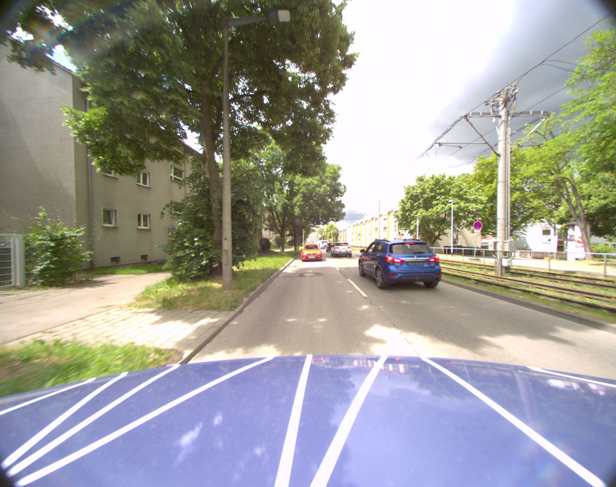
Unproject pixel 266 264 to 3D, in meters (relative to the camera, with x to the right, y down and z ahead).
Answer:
(-2.68, 1.38, 14.45)

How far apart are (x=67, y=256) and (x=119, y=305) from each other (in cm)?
393

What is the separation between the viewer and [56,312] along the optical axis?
205 inches

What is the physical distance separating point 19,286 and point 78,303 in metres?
3.05

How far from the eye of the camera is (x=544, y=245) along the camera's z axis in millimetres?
41243

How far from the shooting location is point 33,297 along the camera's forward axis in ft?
21.3

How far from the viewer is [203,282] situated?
25.2ft

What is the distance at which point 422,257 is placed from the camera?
6.47 m

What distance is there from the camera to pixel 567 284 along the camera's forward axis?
322 inches

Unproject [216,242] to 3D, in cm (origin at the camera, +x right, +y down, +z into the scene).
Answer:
(-344, -4, 836)

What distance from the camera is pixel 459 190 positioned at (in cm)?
3049

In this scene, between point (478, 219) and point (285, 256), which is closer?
point (285, 256)

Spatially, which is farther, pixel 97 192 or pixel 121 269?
pixel 121 269

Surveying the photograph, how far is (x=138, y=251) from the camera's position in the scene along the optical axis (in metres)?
13.8

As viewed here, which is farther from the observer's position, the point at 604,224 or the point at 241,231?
the point at 604,224

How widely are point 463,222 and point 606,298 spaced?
3464 centimetres

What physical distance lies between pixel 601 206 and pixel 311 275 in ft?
92.2

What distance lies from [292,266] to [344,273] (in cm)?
442

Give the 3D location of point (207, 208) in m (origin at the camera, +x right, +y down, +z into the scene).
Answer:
(-3.98, -1.40, 8.85)

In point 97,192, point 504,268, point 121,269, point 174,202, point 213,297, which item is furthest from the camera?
point 174,202

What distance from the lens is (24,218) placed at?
35.6 ft

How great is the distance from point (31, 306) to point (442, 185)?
37.0m

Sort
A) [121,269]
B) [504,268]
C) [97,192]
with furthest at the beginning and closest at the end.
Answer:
[121,269]
[97,192]
[504,268]
